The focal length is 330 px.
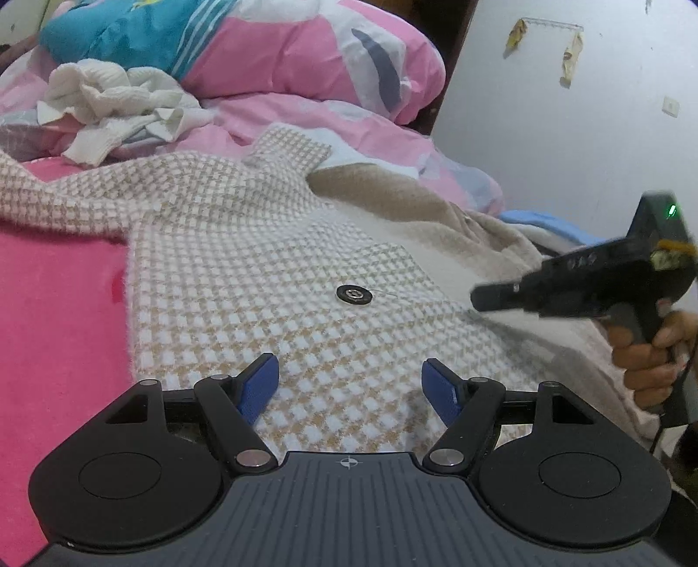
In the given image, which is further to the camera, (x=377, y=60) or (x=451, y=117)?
(x=451, y=117)

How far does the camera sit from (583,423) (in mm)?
66

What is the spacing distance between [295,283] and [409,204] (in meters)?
0.29

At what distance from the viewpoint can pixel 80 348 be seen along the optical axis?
11.7 cm

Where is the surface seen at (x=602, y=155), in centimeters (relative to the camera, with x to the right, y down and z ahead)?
(111.6, -58.2, 103.2)

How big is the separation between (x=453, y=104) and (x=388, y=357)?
2106mm

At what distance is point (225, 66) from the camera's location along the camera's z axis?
1.656ft

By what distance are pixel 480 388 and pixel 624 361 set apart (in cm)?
19.2

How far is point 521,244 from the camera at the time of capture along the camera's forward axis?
0.41m

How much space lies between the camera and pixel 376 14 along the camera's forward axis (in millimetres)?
566

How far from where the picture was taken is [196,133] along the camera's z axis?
0.41m

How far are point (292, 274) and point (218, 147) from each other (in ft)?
1.01

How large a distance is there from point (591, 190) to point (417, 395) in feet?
4.86

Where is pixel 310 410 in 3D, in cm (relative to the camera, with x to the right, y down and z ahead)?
(-1.9, 5.6, 13.7)

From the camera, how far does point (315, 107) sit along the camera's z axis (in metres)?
0.58

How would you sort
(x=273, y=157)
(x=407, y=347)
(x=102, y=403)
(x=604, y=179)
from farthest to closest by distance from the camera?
(x=604, y=179), (x=273, y=157), (x=407, y=347), (x=102, y=403)

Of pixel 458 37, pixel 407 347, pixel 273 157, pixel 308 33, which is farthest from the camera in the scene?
pixel 458 37

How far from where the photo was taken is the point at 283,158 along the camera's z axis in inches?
15.67

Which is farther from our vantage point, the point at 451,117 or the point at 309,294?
the point at 451,117

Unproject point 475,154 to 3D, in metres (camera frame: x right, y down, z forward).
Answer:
(0.717, -0.762, 1.672)

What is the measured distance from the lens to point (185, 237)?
234mm

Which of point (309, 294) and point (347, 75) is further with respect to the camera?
point (347, 75)

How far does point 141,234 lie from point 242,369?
5.69 inches
